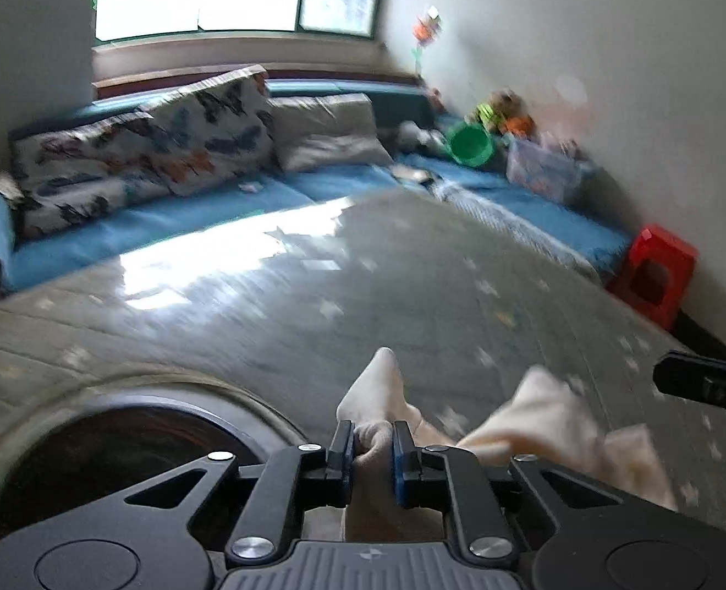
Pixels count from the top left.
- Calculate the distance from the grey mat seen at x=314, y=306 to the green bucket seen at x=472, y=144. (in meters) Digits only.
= 1.92
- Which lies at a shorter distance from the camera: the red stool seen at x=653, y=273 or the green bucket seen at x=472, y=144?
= red stool
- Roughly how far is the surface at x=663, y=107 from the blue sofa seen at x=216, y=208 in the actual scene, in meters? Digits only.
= 1.97
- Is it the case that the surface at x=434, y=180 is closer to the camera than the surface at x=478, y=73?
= yes
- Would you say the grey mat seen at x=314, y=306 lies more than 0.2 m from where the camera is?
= yes
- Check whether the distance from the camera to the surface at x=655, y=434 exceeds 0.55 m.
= no
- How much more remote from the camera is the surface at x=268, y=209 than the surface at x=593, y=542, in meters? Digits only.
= 1.30
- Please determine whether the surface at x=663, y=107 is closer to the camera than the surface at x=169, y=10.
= yes
